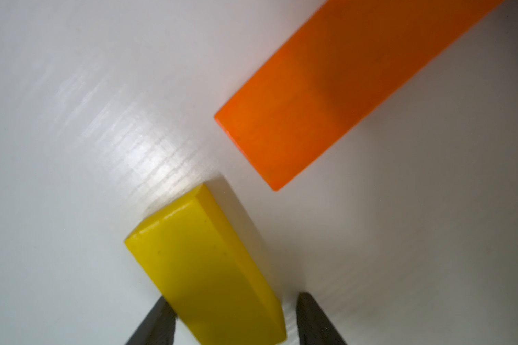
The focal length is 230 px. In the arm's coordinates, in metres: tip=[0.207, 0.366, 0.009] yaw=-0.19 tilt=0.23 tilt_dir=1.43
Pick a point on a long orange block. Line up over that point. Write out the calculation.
Long orange block: pixel (357, 72)
Where the gripper would land: (232, 312)
Offset right in the image ≈ 0.034 m
Offset up in the image ≈ 0.083 m
Image right, in the arm's axes = (cos(yaw), sin(yaw)) = (cos(-0.19), sin(-0.19)) = (0.982, -0.189)
Image up, in the arm's axes = (-sin(yaw), cos(yaw)) = (0.189, 0.982)
Move = offset right × image right + offset up × image up = 0.034 × (0.982, -0.189) + 0.083 × (0.189, 0.982) = (0.049, 0.075) m
New position = tip + move = (0.207, 0.366) + (0.049, 0.075) = (0.256, 0.441) m
Length of the move = √(0.049² + 0.075²) = 0.090 m
Lined up to begin with (within 0.02 m)? 0.090 ≥ 0.02, so no
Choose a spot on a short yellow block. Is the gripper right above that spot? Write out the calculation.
Short yellow block: pixel (203, 272)
Where the gripper would land: (232, 312)
Offset right in the image ≈ -0.008 m
Offset up in the image ≈ 0.027 m
Image right, in the arm's axes = (cos(yaw), sin(yaw)) = (cos(-0.19), sin(-0.19)) = (0.982, -0.189)
Image up, in the arm's axes = (-sin(yaw), cos(yaw)) = (0.189, 0.982)
Move = offset right × image right + offset up × image up = -0.008 × (0.982, -0.189) + 0.027 × (0.189, 0.982) = (-0.003, 0.028) m
New position = tip + move = (0.207, 0.366) + (-0.003, 0.028) = (0.204, 0.394) m
Length of the move = √((-0.003)² + 0.028²) = 0.028 m
Lined up (within 0.02 m)? 0.028 ≥ 0.02, so no
